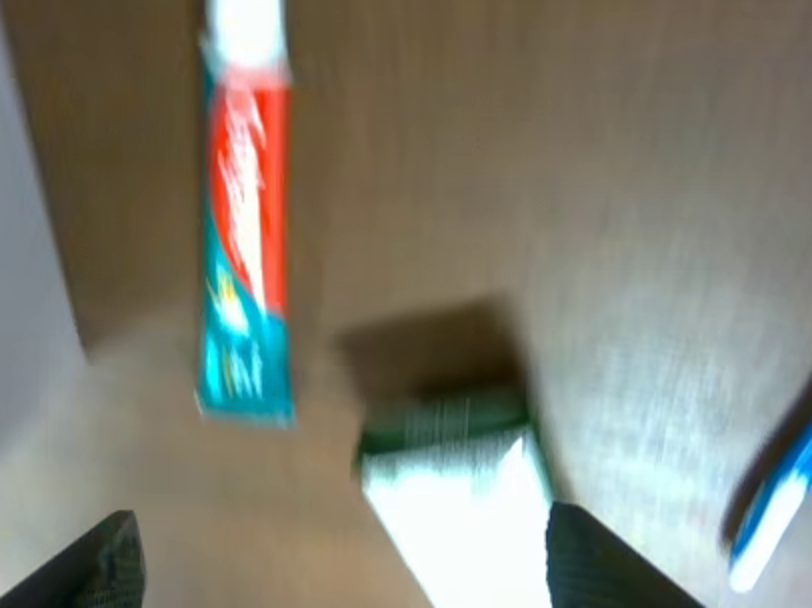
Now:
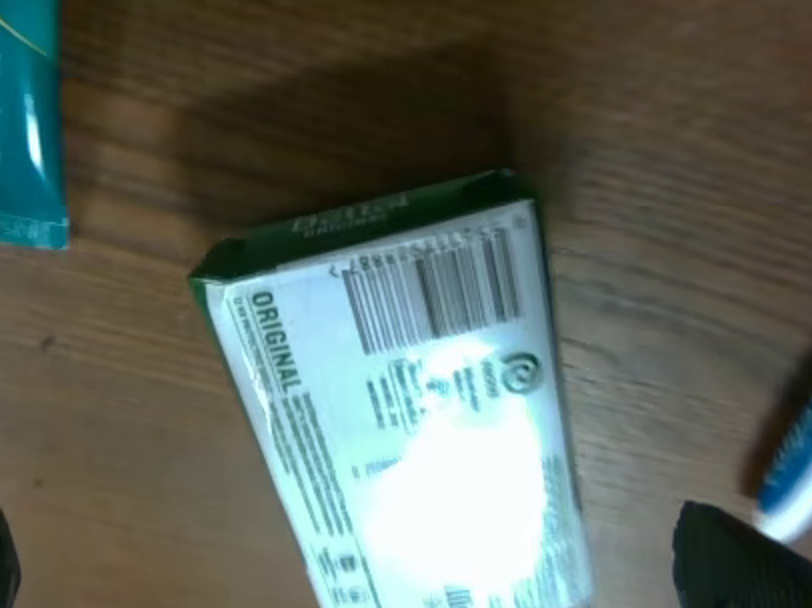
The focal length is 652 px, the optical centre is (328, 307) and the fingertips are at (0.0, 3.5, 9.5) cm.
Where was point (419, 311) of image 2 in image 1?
[473, 473]
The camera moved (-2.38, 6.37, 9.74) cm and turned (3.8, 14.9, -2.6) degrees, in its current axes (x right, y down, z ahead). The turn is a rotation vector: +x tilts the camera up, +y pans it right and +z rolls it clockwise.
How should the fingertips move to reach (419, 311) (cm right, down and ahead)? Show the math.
In image 1: (473, 473)
Lens distortion: small
With the camera's turn undone = (473, 473) rotated by (-3.8, -14.9, 2.6) degrees = (294, 518)
Parallax in y = 518 - 311 = 207 px
Pixels from centre = 518 - 307 = 211 px
Depth = (focal length * move down - pixels from centre * move ahead) / parallax = (652 * 6.37 - 211 * 9.74) / 207 = (4153.24 - 2055.14) / 207 = 2098.1 / 207 = 10.1 cm
Right of the camera = (x - centre x) * depth / focal length = (419 - 328) * 10.1 / 652 = 1.4 cm
Down from the camera = (y - centre y) * depth / focal length = (311 - 307) * 10.1 / 652 = 0.1 cm
From the fingertips = (right, down, depth) - fingertips = (1.4, 0.1, 10.1) - (0.0, 3.5, 9.5) = (1.4, -3.4, 0.6) cm
Between the fingers? no
